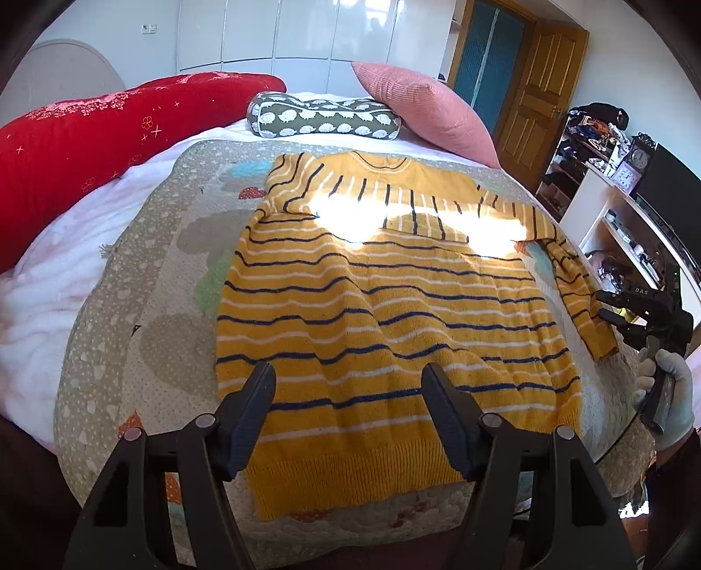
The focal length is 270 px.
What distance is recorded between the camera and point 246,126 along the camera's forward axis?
25.12 inches

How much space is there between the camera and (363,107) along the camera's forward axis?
611mm

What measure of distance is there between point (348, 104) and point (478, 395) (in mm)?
814

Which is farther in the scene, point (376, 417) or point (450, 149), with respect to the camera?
point (450, 149)

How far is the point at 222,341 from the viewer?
0.659 ft

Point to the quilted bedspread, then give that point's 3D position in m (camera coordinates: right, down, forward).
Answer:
(146,280), at (-0.229, -0.016, 0.242)

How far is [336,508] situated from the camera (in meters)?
0.15

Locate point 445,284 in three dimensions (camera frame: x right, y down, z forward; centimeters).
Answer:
(10.9, -1.2, 29.0)

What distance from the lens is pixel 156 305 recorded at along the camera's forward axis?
0.22 meters

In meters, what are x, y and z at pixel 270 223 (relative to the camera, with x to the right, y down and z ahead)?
(-0.099, -0.090, 0.322)

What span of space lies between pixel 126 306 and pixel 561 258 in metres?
0.62

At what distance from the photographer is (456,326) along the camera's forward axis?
251 mm

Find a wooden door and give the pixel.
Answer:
[535, 97]

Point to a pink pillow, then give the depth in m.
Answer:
(419,110), 0.511 m

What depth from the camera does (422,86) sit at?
17.11 inches

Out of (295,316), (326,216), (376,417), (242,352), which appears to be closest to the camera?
(376,417)

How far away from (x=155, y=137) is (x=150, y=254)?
39.6cm

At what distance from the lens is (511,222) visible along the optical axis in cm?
38.1

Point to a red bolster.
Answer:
(100,144)

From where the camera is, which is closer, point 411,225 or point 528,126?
point 411,225

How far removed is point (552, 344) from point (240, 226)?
0.41 meters

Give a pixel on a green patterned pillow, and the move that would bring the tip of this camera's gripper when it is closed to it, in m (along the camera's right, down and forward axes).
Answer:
(324,115), offset (-0.060, -0.489, 0.439)

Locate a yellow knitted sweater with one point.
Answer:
(385, 308)
